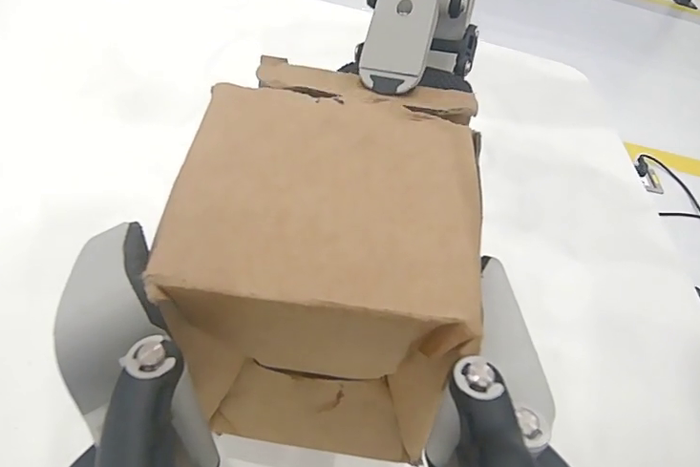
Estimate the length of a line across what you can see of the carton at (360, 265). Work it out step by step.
True span ~ 7.0 cm
Endpoints: (158, 228), (481, 288)
Apparent span = sqrt((481 - 158)**2 + (288 - 228)**2) = 329 px
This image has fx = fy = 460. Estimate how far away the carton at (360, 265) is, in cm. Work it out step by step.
Depth = focal length * true span / apparent span = 460 * 7.0 / 329 = 9.8 cm
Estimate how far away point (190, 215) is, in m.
0.10
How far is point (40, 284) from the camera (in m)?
0.23
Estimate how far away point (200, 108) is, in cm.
33.5
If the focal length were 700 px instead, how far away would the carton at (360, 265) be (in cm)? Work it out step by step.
Depth = focal length * true span / apparent span = 700 * 7.0 / 329 = 14.9 cm
